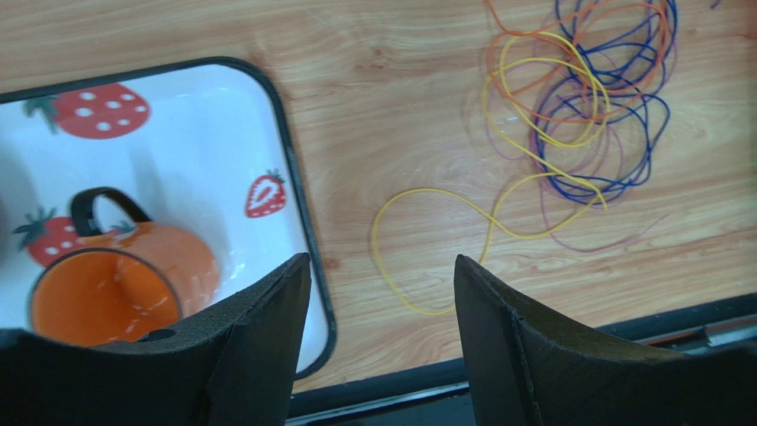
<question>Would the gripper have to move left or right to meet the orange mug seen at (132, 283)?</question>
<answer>Left, judging by the image.</answer>
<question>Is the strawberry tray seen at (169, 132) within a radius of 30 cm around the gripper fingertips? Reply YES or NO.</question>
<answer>YES</answer>
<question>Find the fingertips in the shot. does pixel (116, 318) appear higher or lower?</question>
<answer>Pixel (116, 318) is lower in the shot.</answer>
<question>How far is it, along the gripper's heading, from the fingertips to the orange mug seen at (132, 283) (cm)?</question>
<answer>About 7.1 cm along the axis.</answer>
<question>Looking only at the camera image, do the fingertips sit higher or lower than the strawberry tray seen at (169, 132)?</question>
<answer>In the camera image, the fingertips appear lower than the strawberry tray seen at (169, 132).</answer>
